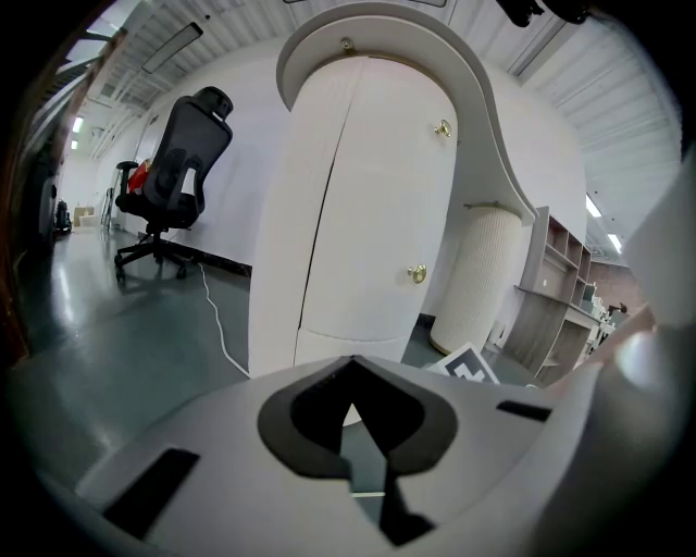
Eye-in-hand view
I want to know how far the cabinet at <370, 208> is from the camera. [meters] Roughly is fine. 0.18 meters
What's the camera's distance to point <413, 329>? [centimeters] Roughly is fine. 88 centimeters
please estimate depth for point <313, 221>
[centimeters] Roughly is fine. 19 centimeters
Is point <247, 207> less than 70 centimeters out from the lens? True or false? false
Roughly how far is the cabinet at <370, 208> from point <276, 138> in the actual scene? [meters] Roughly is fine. 1.22 meters
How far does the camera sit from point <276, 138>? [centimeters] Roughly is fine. 86 centimeters
